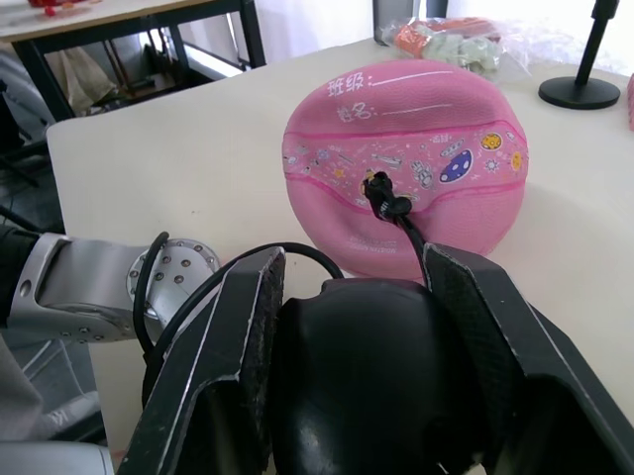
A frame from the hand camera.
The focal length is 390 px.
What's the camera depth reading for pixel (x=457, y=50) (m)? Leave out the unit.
0.585
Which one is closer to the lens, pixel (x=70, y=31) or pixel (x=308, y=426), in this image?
pixel (x=308, y=426)
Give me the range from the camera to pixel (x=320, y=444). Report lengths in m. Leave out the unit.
0.062
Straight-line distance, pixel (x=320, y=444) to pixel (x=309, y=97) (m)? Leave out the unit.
0.273
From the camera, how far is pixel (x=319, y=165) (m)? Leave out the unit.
0.293
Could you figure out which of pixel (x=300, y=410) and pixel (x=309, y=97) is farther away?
pixel (x=309, y=97)
